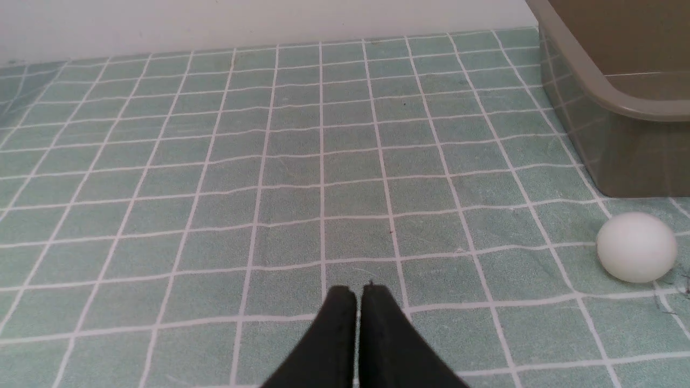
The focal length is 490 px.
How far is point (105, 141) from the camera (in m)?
0.42
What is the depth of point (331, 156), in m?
0.39
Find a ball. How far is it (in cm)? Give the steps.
Position in the image: (636, 247)
Endpoints: (636, 212), (636, 283)
Size in the image = 283 - 212 = 71 px
True size ≈ 4.0 cm
Depth = focal length * true size / size in the image = 490 * 4.0 / 71 = 27.6 cm
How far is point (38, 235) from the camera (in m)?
0.34
